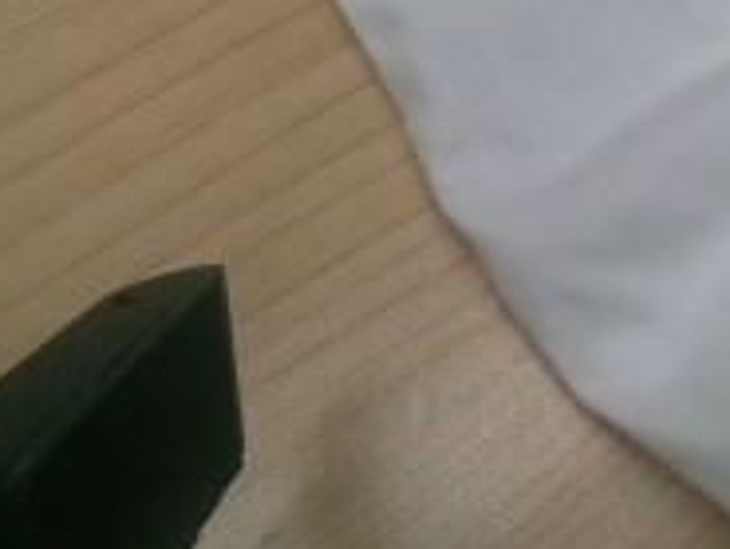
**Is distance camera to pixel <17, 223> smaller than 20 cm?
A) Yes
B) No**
A)

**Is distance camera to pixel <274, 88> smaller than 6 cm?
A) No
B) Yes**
A)

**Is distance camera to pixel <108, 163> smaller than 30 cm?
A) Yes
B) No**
A)

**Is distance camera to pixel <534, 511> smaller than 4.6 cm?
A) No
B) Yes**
A)

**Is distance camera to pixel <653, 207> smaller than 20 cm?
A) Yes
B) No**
A)

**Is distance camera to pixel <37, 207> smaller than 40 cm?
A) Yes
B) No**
A)

